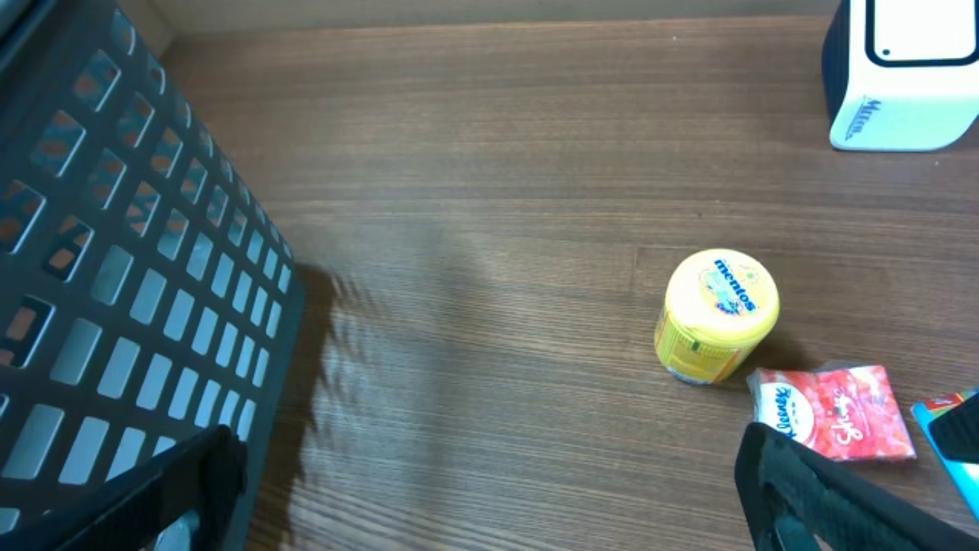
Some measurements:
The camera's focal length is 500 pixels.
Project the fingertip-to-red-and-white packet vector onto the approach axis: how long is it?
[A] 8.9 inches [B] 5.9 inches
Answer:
[B]
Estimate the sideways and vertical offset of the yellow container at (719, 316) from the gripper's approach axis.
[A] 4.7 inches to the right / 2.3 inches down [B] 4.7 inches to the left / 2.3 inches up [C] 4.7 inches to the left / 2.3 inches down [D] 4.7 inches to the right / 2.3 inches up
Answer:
[A]
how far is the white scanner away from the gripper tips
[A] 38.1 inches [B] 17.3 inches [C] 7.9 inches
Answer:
[B]
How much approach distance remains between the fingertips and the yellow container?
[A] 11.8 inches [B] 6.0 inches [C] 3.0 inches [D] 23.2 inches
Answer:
[B]
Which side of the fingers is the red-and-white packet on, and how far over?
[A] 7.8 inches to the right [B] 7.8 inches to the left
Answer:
[A]
